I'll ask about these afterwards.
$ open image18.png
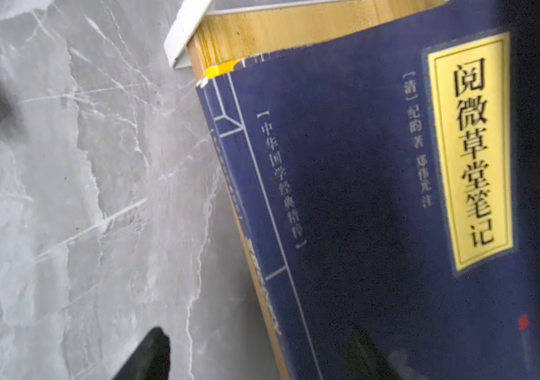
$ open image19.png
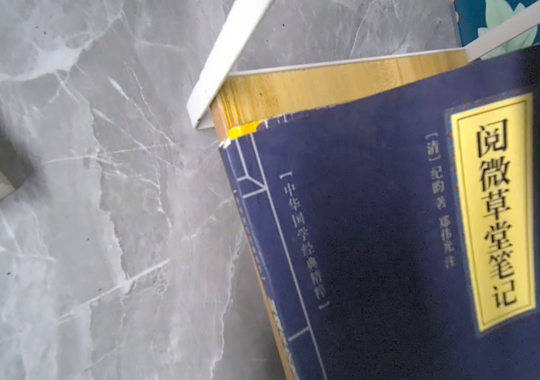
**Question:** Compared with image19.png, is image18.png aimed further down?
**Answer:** yes

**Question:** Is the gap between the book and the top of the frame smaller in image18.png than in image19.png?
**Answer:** yes

